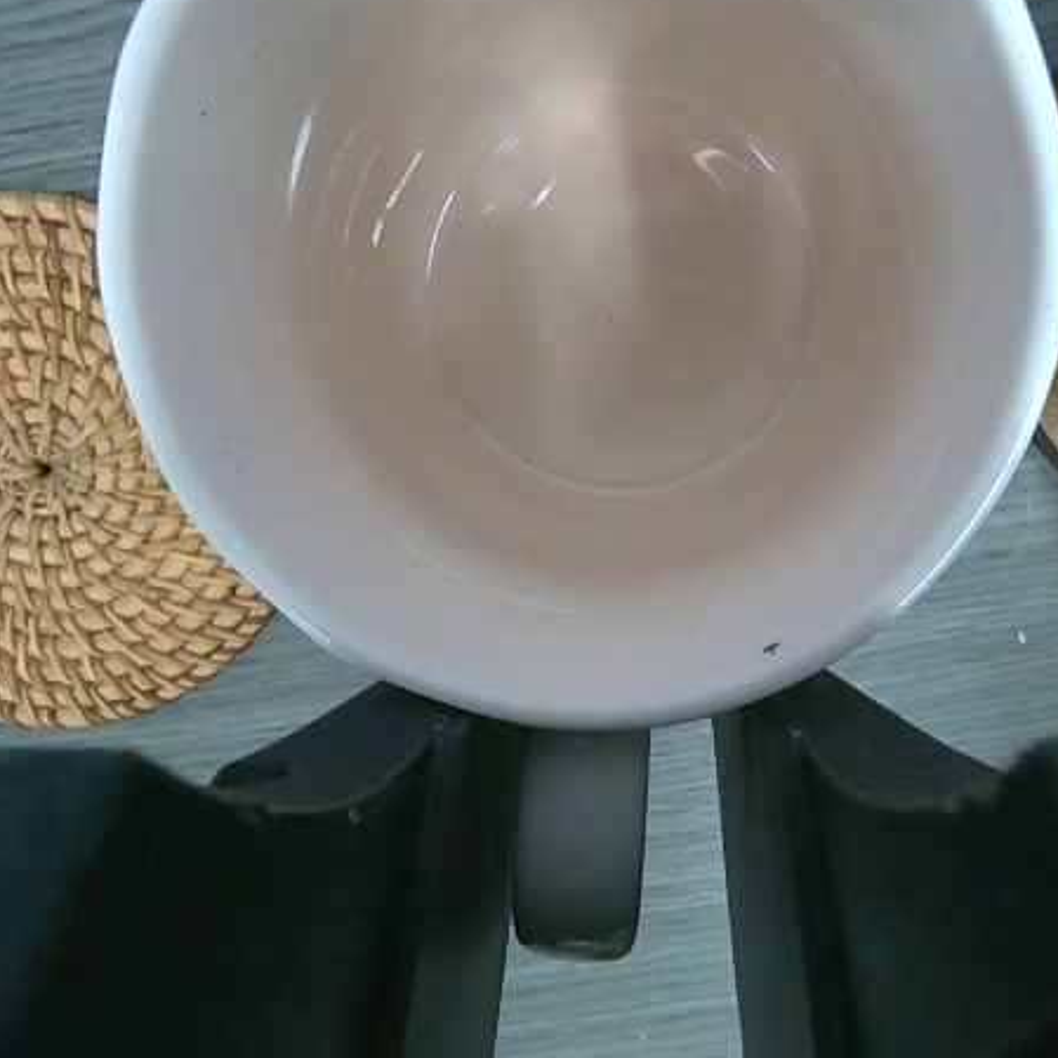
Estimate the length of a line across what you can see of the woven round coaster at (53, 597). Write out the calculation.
Real size ≈ 10.5 cm
Edge pixels: (73, 201), (73, 724)
Apparent size = 724 - 201 = 523 px
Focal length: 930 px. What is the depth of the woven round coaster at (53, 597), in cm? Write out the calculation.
Depth = focal length * real size / apparent size = 930 * 10.5 / 523 = 18.7 cm
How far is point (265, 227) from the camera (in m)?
0.102
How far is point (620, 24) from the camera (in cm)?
11.4
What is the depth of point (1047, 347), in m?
0.095
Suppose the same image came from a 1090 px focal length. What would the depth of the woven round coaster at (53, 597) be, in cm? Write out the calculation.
Depth = focal length * real size / apparent size = 1090 * 10.5 / 523 = 21.9 cm
